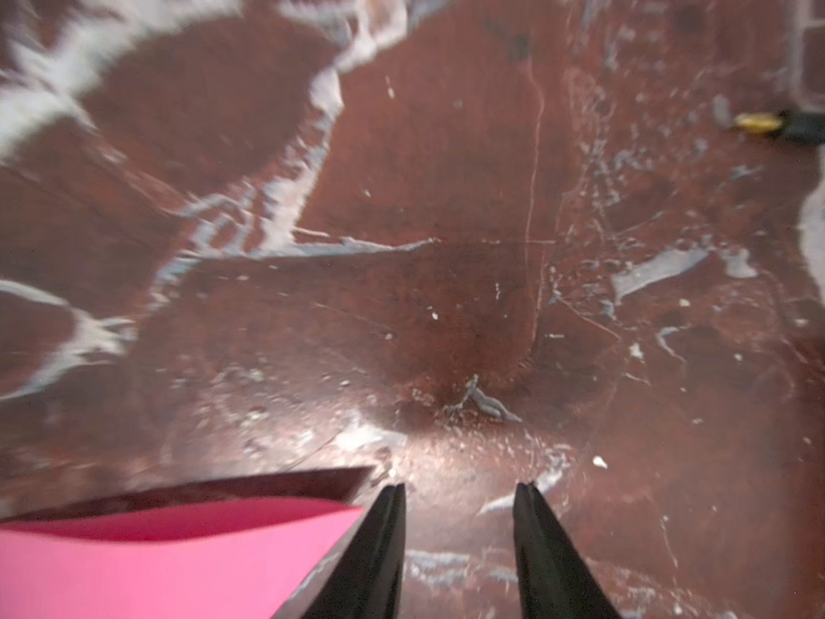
Depth-wise, along the approach, the pink sheet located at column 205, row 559 lies in front of the fingers by 0.7 cm.
To line the gripper up with the pink sheet, it should move 8.7 cm left and 3.9 cm down.
